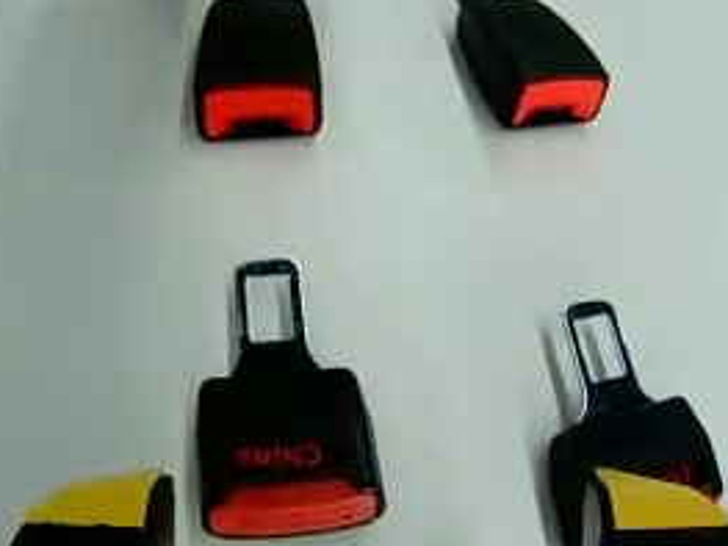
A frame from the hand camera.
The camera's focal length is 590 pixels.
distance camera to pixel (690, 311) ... 21.7 centimetres
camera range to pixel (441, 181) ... 23.5 centimetres
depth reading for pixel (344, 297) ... 20.5 centimetres
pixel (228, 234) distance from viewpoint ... 21.2 centimetres
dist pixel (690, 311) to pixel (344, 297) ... 14.3 centimetres
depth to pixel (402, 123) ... 24.8 centimetres
